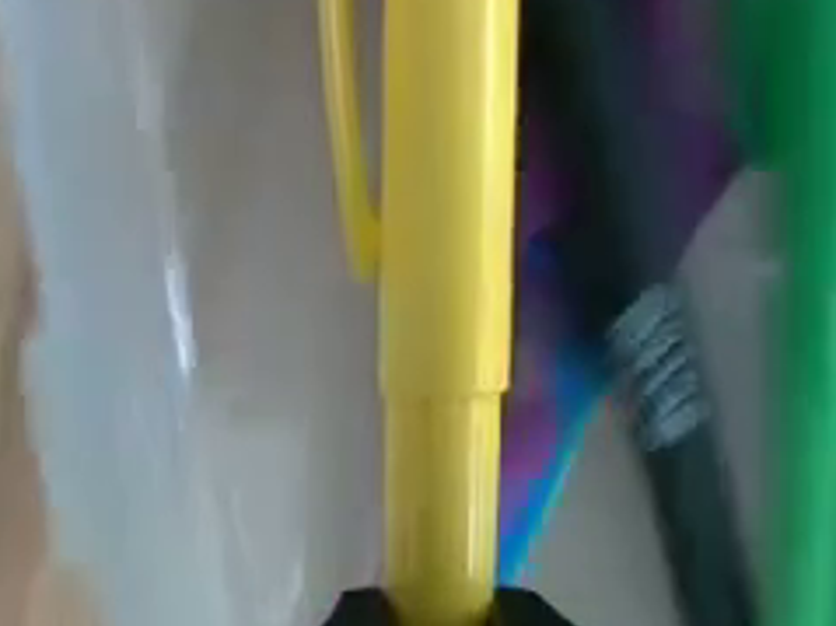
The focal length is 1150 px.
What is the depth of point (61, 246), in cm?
13.3
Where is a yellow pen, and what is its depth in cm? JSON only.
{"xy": [442, 260], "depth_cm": 9.3}
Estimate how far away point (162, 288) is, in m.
0.14
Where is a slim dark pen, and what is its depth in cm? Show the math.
Position in the image: (596, 103)
Endpoints: (569, 301), (676, 281)
Span in the image = √((676 - 569)² + (301 - 281)²) = 109 px
Actual span ≈ 1.2 cm
Depth = focal length × actual span / span in the image = 1150 × 1.2 / 109 = 12.7 cm
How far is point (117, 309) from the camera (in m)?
0.14
